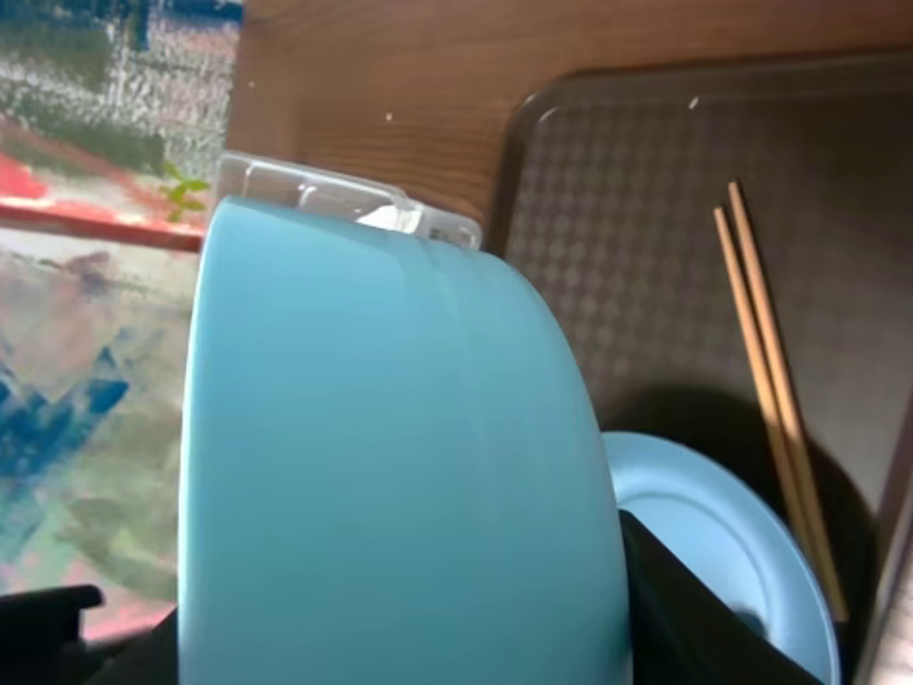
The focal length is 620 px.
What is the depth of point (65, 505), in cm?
84.3
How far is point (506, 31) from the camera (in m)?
0.49
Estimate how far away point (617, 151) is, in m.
0.41
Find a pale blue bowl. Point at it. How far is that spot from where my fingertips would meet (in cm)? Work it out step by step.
Where the fingertips would meet: at (447, 566), depth: about 9.5 cm
Pale blue bowl: at (402, 548), depth: about 6.8 cm
Ahead = object depth - fingertip depth = 6.8 - 9.5 = -2.7 cm
Right of the fingertips: about -0.5 cm
Down from the fingertips: about -1.2 cm
Distance = sqrt(ahead^2 + right^2 + down^2) = sqrt((-2.7)^2 + (-0.5)^2 + (-1.2)^2) = 3.0 cm
